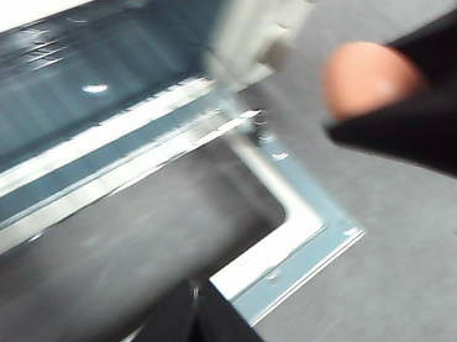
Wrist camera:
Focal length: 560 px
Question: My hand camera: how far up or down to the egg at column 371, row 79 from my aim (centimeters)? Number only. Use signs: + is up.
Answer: 1.8

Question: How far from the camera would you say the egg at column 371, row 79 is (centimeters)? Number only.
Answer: 24.3

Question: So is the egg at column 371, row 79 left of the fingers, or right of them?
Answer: right

